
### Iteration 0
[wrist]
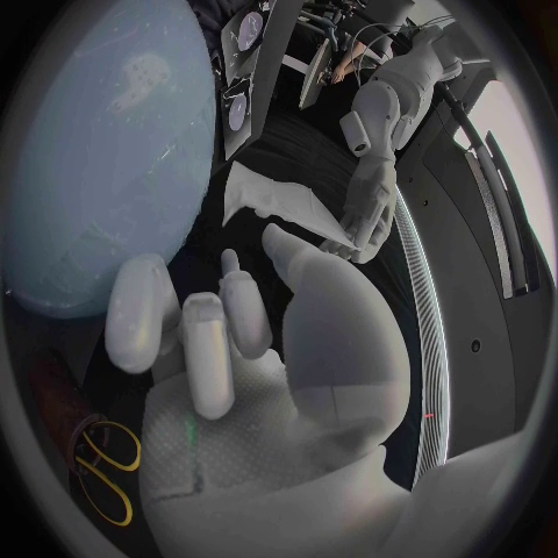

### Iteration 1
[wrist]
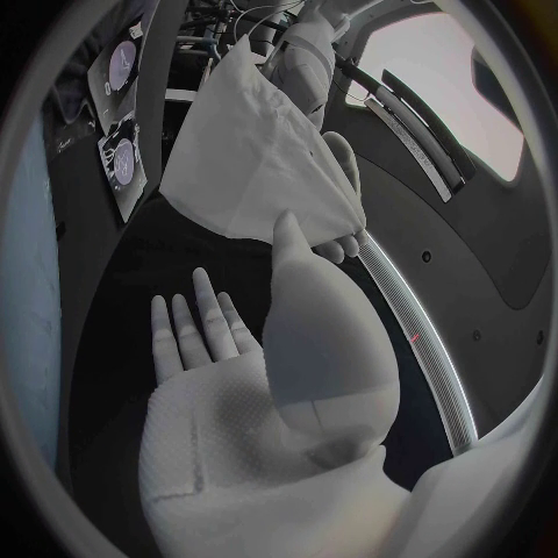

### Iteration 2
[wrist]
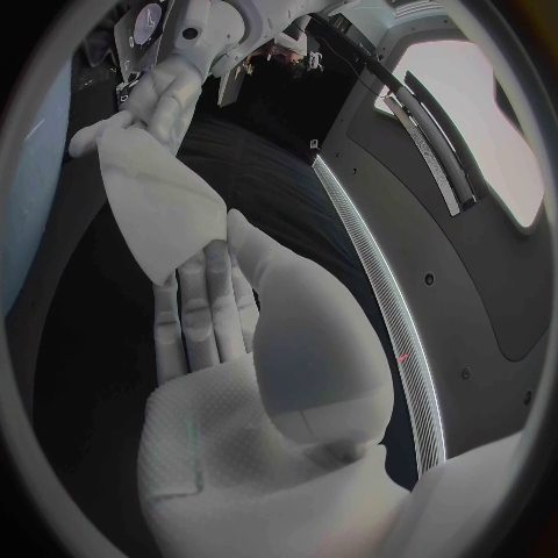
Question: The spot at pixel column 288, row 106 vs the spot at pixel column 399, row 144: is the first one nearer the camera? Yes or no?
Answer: No.

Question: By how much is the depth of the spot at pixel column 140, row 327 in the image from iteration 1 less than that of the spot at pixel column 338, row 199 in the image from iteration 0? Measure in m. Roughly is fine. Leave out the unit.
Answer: 0.8

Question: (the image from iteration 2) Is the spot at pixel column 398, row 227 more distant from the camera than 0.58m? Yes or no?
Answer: Yes.

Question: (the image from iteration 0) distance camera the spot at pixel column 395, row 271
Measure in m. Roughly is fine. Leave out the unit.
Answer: 1.3

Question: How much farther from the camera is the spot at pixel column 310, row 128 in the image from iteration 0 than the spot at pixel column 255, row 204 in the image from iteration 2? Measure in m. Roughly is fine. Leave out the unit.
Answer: 0.7

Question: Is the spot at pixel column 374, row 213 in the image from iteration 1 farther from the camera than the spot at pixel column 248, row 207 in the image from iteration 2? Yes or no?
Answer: Yes.

